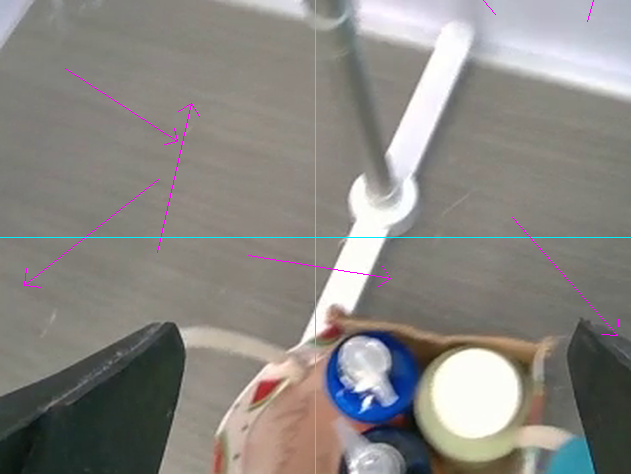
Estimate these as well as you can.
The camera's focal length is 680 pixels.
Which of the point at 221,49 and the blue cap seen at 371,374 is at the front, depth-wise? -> The blue cap seen at 371,374
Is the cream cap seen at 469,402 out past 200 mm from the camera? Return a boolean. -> True
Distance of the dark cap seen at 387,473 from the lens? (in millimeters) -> 336 mm
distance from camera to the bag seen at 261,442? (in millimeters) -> 413 mm
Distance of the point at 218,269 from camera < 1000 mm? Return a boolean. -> True
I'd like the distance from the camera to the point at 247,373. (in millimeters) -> 566 mm
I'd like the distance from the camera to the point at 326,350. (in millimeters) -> 425 mm
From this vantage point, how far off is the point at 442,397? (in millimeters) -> 363 mm
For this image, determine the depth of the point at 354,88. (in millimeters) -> 408 mm
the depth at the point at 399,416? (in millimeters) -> 392 mm
